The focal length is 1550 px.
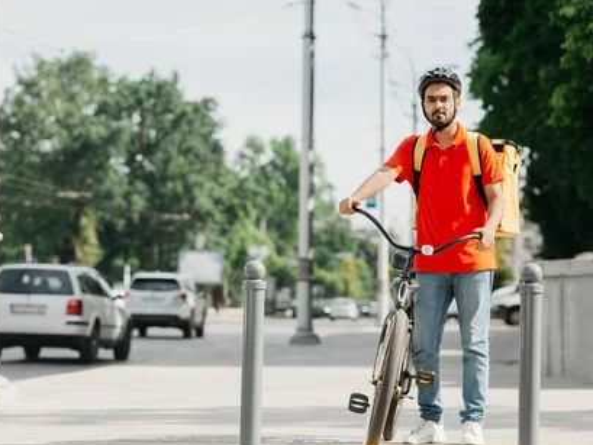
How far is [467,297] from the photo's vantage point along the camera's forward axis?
8.42m

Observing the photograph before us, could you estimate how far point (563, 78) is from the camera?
24.1m

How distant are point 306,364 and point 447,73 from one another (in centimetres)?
1334

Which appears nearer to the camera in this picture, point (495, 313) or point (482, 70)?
point (482, 70)

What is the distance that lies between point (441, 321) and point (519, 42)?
1777 cm

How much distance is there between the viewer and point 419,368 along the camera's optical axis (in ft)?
27.7

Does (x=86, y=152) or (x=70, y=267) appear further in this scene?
(x=86, y=152)

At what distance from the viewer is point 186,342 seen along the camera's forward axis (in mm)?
32979

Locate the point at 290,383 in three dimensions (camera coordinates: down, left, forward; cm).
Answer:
(165, 6, 1589)

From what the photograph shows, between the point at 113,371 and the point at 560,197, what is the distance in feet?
43.2

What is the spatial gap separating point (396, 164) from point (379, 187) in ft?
1.13

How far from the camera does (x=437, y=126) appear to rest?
8.35 metres

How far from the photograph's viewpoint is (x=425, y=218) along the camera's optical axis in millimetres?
8450

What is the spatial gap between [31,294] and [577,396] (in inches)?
425

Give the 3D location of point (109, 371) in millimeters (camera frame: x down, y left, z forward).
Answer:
(1841, 2306, 19113)

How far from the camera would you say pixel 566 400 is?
12738 mm

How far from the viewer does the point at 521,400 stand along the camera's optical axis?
6.97m

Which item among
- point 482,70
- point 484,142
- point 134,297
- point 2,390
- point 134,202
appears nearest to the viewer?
point 484,142

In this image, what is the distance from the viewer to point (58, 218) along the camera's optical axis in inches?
3137

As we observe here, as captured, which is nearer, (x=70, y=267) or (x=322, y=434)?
(x=322, y=434)

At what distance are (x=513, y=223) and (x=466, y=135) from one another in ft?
1.85

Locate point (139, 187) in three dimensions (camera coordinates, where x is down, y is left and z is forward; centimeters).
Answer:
(-178, 802, 7931)

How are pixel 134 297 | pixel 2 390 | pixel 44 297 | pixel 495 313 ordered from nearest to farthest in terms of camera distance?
1. pixel 2 390
2. pixel 44 297
3. pixel 134 297
4. pixel 495 313
